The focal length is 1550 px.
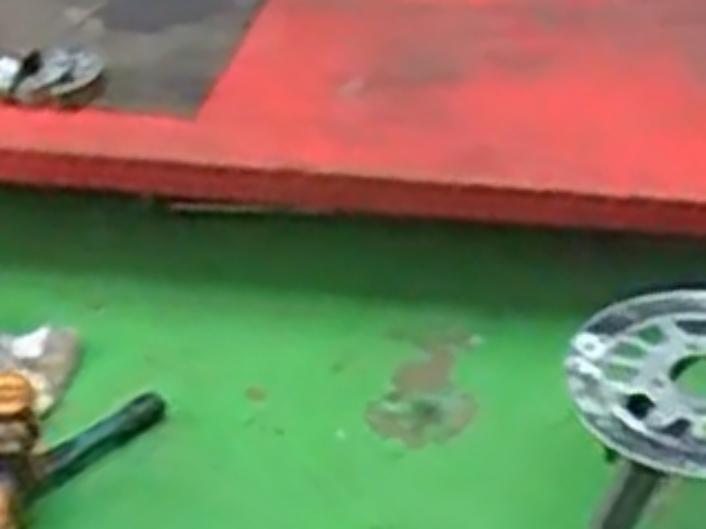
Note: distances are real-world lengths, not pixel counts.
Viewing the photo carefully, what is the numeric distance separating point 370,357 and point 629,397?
28.7 cm

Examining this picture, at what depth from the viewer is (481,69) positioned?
1.546 meters

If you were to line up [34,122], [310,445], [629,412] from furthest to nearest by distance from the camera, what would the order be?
[34,122]
[310,445]
[629,412]

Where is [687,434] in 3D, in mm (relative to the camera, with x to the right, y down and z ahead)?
(248, 126, 1156)

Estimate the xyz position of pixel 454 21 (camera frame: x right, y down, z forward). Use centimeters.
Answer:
(10.6, -25.4, 162.4)

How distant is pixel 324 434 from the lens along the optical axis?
1342mm

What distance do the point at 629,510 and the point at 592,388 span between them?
9.5 centimetres

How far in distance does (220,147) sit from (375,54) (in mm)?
188

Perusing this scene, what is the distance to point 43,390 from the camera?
1.422 m

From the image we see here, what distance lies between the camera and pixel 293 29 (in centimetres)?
155.1

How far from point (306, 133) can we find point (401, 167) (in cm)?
9.7

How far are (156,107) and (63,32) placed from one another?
0.152 meters

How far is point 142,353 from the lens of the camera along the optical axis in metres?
1.398

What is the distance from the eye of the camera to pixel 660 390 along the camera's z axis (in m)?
1.192

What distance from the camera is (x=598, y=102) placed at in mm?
1528

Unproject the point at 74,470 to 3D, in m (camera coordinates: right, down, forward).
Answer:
(-0.231, 0.170, 1.277)

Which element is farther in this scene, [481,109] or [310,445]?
[481,109]

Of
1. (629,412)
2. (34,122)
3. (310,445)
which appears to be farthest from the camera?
(34,122)

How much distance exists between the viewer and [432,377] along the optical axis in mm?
1387

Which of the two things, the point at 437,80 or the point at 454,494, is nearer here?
the point at 454,494

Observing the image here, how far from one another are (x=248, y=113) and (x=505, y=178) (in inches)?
9.94

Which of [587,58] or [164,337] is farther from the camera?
[587,58]

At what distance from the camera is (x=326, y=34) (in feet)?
4.979
